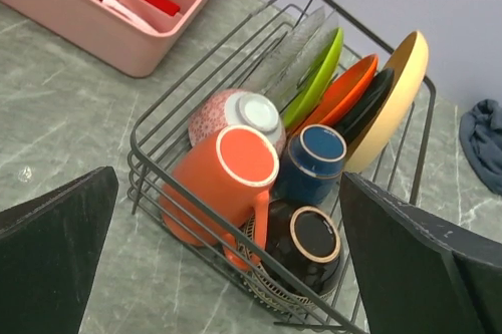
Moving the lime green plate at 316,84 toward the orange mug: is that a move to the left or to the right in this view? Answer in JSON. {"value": "left"}
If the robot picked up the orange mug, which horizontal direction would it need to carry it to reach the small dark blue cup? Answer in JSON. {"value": "right"}
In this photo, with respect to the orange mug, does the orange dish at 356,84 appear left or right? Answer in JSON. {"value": "right"}
